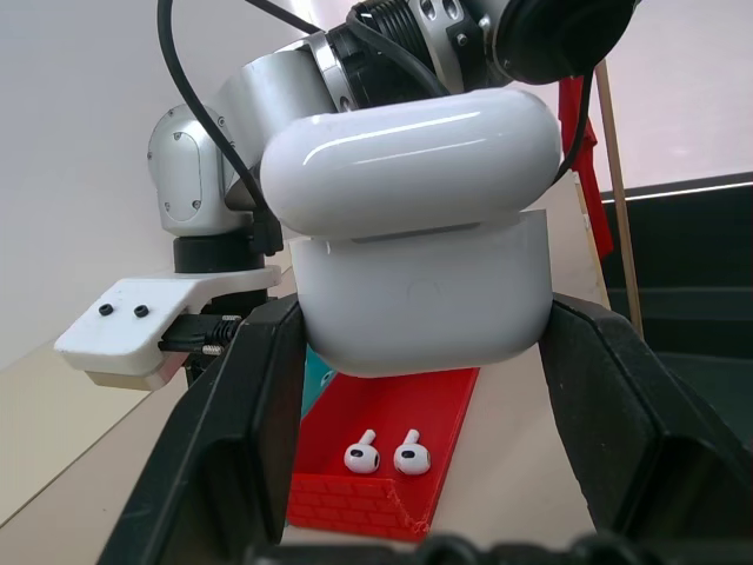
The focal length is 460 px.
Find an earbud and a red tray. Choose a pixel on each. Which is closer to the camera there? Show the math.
Earbud: at (361, 458), depth: about 23.4 cm
Red tray: at (385, 503), depth: about 19.1 cm
Compare the depths: 19.1 < 23.4
Closer: red tray
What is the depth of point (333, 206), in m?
0.075
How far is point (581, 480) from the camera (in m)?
0.078
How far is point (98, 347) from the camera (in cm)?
17.0
